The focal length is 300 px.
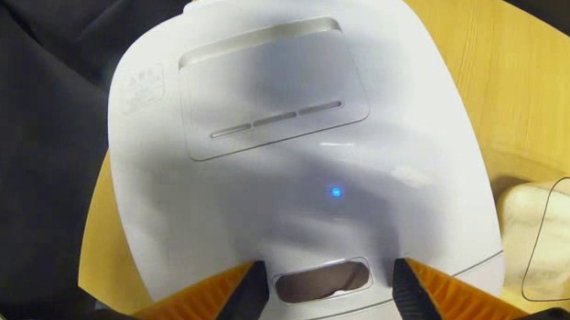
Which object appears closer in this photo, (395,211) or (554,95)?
(395,211)

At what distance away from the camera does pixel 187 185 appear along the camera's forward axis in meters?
0.158

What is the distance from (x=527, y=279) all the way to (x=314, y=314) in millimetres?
316

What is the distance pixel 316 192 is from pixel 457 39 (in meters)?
0.385

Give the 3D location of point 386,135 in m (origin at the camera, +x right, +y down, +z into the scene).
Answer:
(0.054, -0.014, 0.149)

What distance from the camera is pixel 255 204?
0.152 meters

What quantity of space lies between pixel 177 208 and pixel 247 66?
101mm

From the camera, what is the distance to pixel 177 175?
15.9cm

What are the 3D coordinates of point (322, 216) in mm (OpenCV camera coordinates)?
(19, 33, 147)

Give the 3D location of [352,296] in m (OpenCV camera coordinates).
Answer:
(0.033, 0.084, 0.139)

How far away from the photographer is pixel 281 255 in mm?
147

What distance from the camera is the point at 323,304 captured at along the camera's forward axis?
14.0 centimetres

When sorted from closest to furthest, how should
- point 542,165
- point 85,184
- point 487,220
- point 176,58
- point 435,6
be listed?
point 487,220, point 176,58, point 542,165, point 435,6, point 85,184

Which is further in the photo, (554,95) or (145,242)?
(554,95)

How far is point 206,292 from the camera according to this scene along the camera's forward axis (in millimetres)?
115

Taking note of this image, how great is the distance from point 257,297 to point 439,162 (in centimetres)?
12.5

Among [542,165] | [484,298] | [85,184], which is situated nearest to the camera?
[484,298]

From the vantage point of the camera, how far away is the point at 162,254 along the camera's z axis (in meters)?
0.154

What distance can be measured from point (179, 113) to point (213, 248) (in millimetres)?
89

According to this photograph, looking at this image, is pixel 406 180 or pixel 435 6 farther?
pixel 435 6

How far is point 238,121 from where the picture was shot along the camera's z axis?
160mm

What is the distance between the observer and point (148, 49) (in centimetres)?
17.8

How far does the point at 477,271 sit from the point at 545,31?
516 mm
